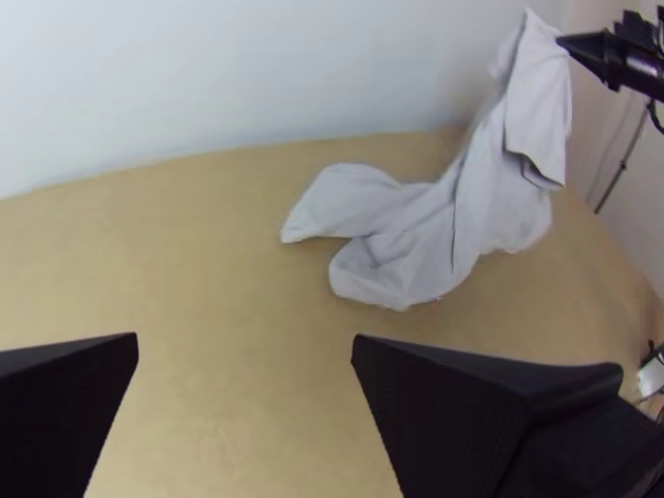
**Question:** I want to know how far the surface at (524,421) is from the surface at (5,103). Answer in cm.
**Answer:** approx 61 centimeters

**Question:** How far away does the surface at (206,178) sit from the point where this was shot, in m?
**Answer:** Somewhere near 0.53 meters.

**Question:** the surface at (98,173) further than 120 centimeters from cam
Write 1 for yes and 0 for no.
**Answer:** 0

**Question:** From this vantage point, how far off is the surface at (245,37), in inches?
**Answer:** Depth: 19 inches.

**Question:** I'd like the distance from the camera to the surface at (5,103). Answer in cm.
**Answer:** I'd say 33 centimeters.

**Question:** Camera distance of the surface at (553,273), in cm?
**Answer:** Close to 54 centimeters.

